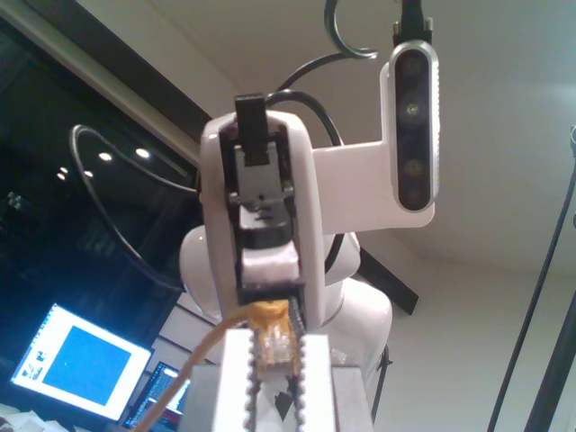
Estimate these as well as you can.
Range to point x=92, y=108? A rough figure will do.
Approx. 10ft
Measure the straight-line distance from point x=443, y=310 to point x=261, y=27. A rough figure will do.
Approx. 7ft
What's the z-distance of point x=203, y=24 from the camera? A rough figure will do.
Approx. 9ft
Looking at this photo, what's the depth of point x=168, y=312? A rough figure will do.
Approx. 9ft
